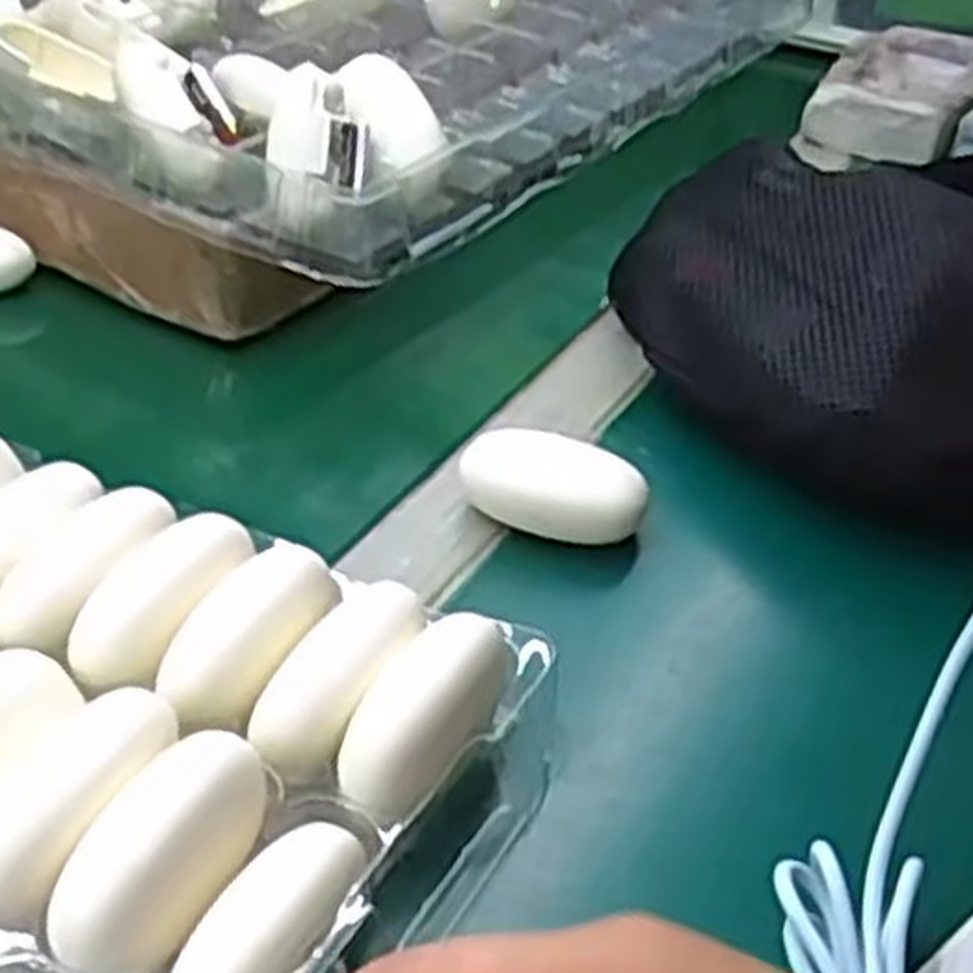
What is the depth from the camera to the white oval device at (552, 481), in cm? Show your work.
Edge pixels: (458, 460), (645, 514)
True span parallel to the image plane ≈ 7.1 cm
Span in pixels = √((645 − 458)² + (514 − 460)²) = 195 px
Focal length ≈ 1330 px
Depth = focal length × true span ÷ span in pixels = 1330 × 7.1 ÷ 195 = 48.4 cm
